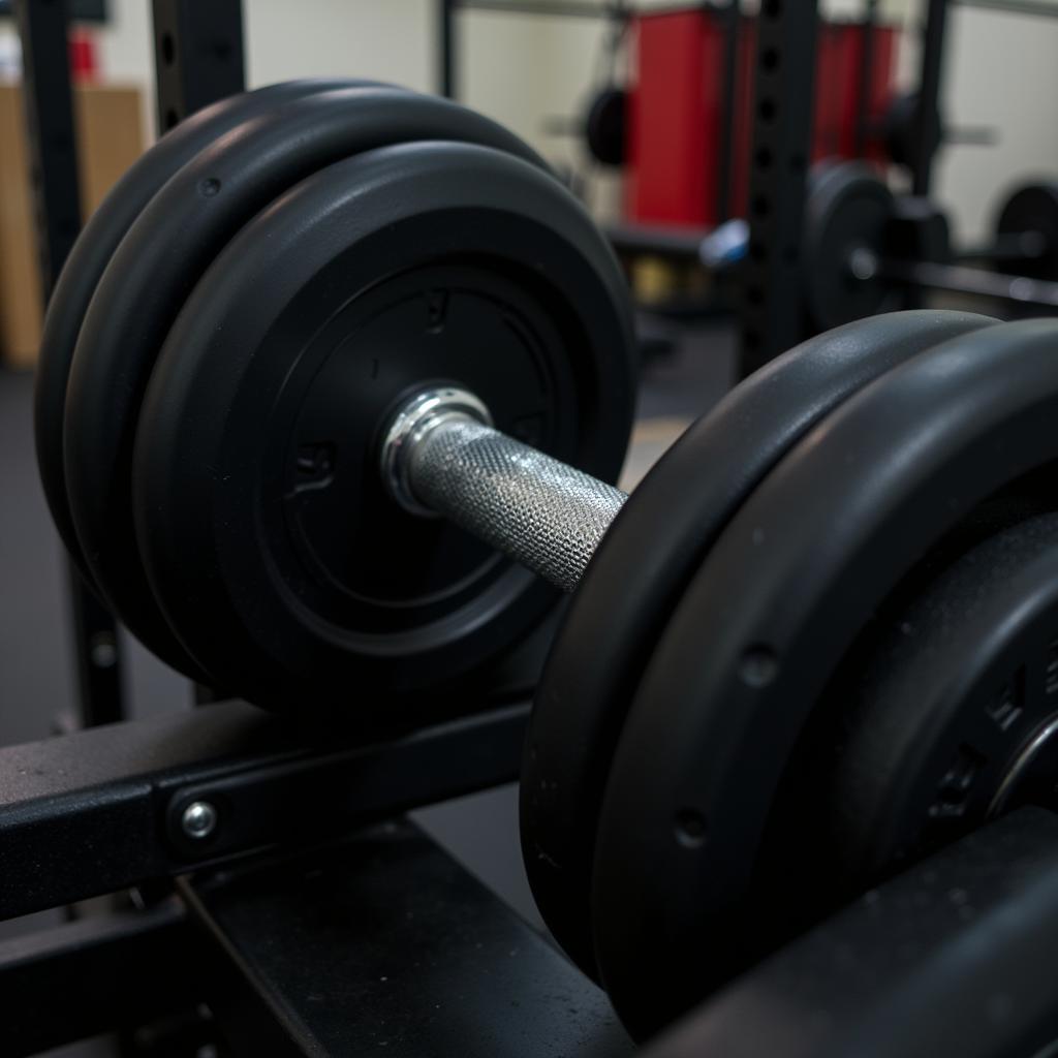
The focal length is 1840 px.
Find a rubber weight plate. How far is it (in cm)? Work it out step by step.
Location: (658, 586)
Edges: (526, 867), (860, 321)
Span in pixels = √((860 − 526)² + (867 − 321)²) = 640 px
True span ≈ 16.3 cm
Distance from the camera = focal length × true span ÷ span in pixels = 1840 × 16.3 ÷ 640 = 46.9 cm
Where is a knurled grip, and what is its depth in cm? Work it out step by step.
Location: (514, 497)
Edges: (411, 444), (598, 541)
Span in pixels = √((598 − 411)² + (541 − 444)²) = 211 px
True span ≈ 7.2 cm
Distance from the camera = focal length × true span ÷ span in pixels = 1840 × 7.2 ÷ 211 = 62.8 cm
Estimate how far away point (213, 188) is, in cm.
61.5
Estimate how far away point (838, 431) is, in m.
0.45
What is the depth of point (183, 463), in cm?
59.9
